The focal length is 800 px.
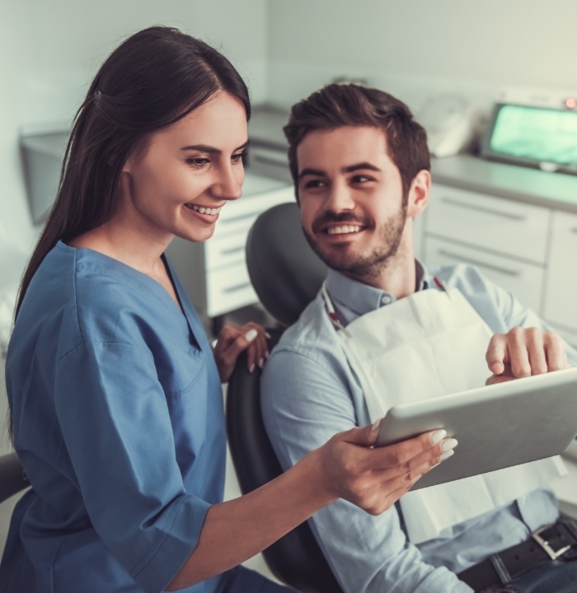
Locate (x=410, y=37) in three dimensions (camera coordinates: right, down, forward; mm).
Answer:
(567, -1209, 3727)

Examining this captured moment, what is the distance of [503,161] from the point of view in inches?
129

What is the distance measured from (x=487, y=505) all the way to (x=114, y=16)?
3.15 meters

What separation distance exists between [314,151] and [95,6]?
2.67 m

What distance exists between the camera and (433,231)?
125 inches

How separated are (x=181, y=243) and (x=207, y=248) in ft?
0.72

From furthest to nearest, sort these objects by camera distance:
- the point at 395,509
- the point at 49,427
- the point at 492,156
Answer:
the point at 492,156, the point at 395,509, the point at 49,427

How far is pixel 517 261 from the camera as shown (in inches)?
116

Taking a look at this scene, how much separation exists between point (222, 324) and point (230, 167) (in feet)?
8.33

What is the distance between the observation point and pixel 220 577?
1222 mm

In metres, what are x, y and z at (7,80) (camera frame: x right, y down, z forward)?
(-1.24, -0.96, 3.54)

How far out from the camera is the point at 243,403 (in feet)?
4.33

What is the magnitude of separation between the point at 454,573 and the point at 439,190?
6.74ft

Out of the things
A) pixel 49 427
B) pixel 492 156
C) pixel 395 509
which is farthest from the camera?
pixel 492 156

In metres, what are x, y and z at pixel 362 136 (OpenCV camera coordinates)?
(0.13, -0.29, 1.45)

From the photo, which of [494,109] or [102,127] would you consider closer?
[102,127]

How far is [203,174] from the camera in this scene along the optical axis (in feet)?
3.50

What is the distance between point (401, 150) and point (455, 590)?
79 centimetres

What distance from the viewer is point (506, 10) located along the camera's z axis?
10.9ft

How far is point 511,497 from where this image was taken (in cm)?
136

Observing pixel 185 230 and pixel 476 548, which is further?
pixel 476 548

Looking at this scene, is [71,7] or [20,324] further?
[71,7]

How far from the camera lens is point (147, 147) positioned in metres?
1.04
